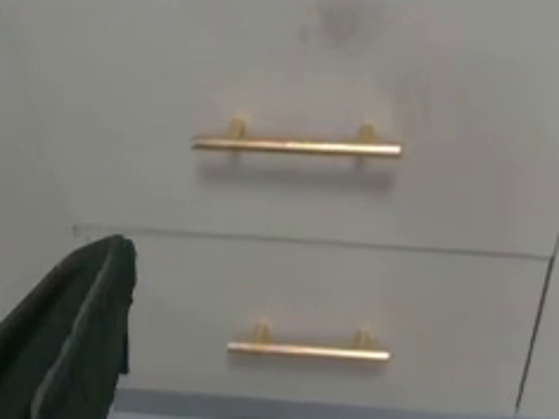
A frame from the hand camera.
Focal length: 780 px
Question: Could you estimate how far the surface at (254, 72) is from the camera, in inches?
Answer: It's about 22.1 in away.

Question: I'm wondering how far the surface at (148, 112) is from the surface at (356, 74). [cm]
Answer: They're about 15.9 cm apart.

